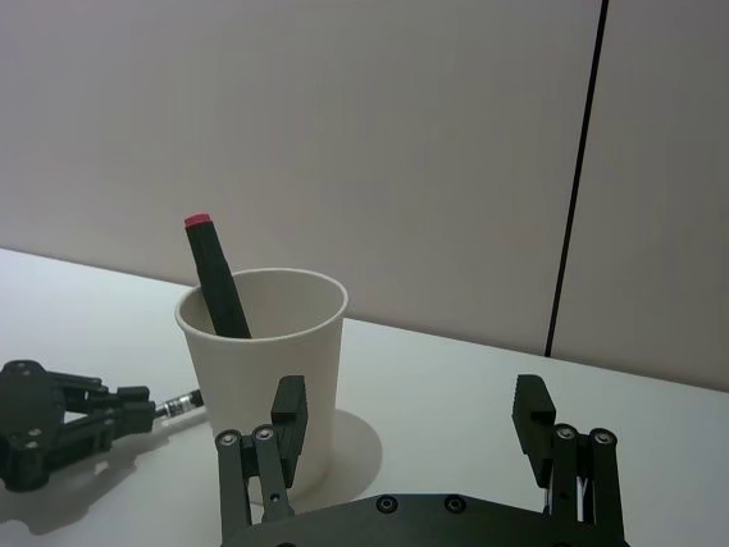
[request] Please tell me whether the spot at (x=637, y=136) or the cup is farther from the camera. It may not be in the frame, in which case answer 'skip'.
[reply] spot at (x=637, y=136)
